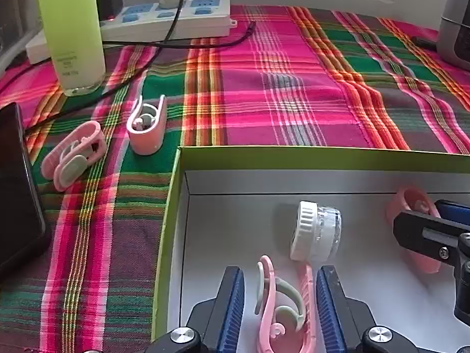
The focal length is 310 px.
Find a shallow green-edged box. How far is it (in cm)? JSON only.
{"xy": [330, 160], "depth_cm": 15.3}
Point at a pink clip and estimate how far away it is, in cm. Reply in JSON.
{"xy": [284, 323], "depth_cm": 11.7}
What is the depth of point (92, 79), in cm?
21.7
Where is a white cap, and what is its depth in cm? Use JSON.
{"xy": [315, 230], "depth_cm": 13.2}
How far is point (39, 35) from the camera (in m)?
0.258
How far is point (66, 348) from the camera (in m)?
0.105
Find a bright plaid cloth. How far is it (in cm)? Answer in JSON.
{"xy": [289, 97], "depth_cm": 23.3}
